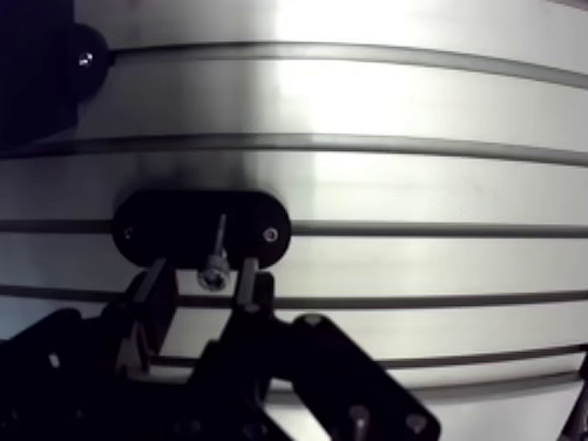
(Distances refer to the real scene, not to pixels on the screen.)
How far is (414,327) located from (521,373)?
11.0 cm

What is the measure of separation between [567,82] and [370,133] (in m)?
0.14

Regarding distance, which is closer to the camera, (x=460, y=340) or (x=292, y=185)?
(x=292, y=185)

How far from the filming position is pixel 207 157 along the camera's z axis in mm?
244

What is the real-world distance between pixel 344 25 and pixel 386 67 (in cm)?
3.2

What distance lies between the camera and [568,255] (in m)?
0.27

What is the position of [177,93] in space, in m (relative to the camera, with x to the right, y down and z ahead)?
(-0.062, -0.069, 0.230)

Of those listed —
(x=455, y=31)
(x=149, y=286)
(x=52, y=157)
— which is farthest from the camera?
(x=52, y=157)

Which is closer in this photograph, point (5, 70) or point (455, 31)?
point (5, 70)

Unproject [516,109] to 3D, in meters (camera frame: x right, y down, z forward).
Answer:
(0.130, -0.065, 0.233)

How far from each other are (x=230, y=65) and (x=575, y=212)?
234 millimetres

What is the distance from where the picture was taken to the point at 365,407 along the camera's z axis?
96 millimetres

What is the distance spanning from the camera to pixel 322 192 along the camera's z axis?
25.2cm

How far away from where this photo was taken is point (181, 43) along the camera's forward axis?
0.22m

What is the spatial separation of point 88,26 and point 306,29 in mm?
120

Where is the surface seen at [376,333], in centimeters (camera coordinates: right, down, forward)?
(5.4, 7.4, 28.5)

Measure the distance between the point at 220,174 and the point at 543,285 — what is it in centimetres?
22.7

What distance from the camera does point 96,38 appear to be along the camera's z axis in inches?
8.32

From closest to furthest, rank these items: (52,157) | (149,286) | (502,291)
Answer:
1. (149,286)
2. (52,157)
3. (502,291)

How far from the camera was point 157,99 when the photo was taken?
23.1 cm

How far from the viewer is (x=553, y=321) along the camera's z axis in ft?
0.94

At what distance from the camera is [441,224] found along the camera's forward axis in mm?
265

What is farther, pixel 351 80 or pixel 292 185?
pixel 292 185
